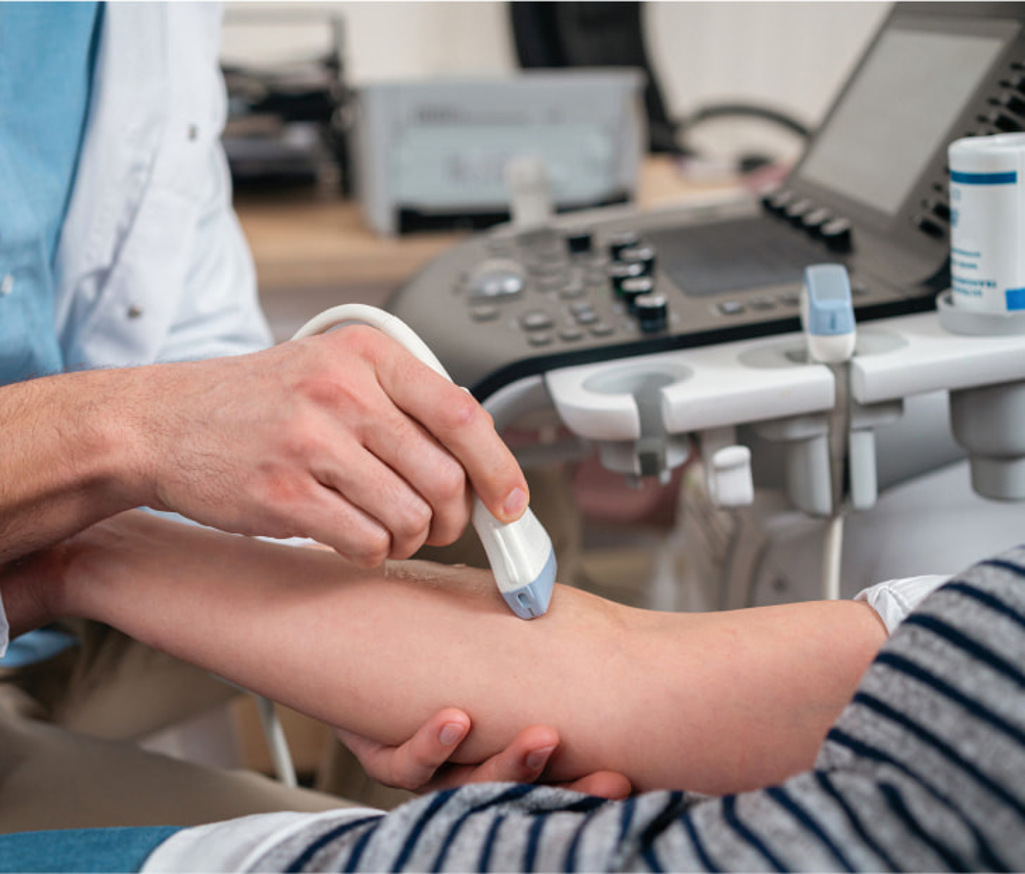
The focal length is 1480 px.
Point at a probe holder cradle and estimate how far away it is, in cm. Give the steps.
Position in the image: (689, 406)
Opposite edges: (562, 420), (832, 391)
Size in pixels = √((832 − 562)² + (420 − 391)²) = 272 px
True size ≈ 15.3 cm
Depth = focal length × true size ÷ size in pixels = 1480 × 15.3 ÷ 272 = 83.2 cm
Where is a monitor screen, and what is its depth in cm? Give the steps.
Position in the image: (897, 111)
Opposite edges: (832, 190), (1010, 27)
Size in pixels = √((1010 − 832)² + (190 − 27)²) = 241 px
True size ≈ 16.4 cm
Depth = focal length × true size ÷ size in pixels = 1480 × 16.4 ÷ 241 = 100.7 cm
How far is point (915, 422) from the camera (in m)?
1.036
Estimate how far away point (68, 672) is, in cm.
100.7
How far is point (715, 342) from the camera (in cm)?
87.7
